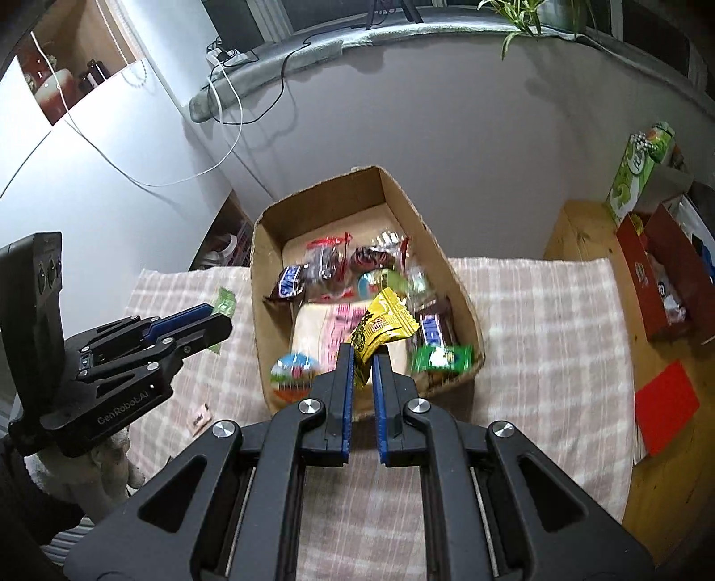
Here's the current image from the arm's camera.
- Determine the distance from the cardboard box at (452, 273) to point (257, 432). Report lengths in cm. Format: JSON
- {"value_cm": 18.3}
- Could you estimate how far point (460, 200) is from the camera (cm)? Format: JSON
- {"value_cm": 66.6}
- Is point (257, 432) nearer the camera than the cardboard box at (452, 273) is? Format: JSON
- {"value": true}
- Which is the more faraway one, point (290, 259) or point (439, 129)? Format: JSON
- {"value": "point (439, 129)"}
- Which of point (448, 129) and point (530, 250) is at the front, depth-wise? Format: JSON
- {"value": "point (448, 129)"}
